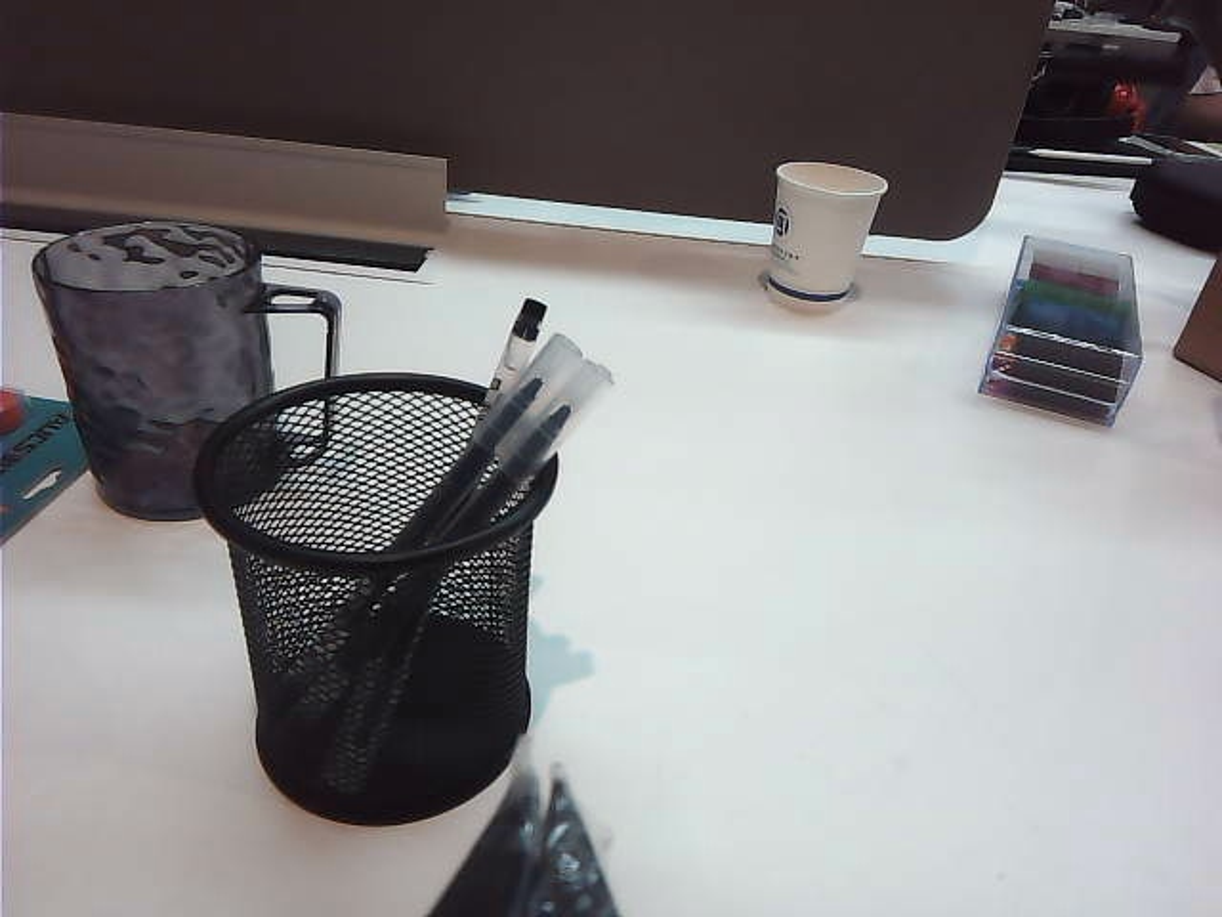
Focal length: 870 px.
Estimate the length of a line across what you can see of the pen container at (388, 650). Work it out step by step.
Physical size ≈ 12.8 cm
Opposite edges: (352, 376), (453, 804)
Size in pixels = √((453 − 352)² + (804 − 376)²) = 440 px
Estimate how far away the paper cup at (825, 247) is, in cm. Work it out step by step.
Physical size ≈ 9.7 cm
Opposite edges: (820, 308), (833, 165)
Size in pixels = √((833 − 820)² + (308 − 165)²) = 144 px
Distance from the camera = focal length × physical size ÷ size in pixels = 870 × 9.7 ÷ 144 = 58.6 cm
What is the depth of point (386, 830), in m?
0.244
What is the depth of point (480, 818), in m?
0.249
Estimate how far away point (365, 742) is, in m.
0.231
